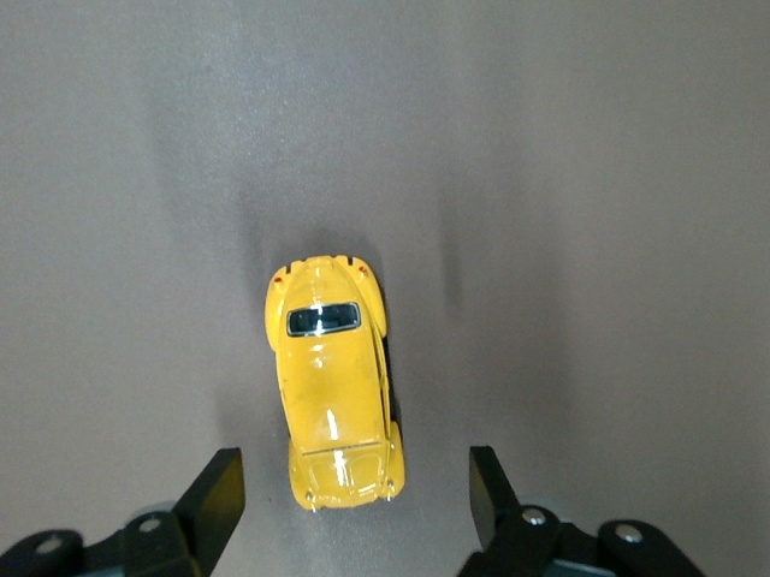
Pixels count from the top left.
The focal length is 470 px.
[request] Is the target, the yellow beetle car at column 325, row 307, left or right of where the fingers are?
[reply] left
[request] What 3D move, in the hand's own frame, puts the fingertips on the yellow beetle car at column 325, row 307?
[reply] left 1.2 cm, up 5.2 cm, forward 1.5 cm
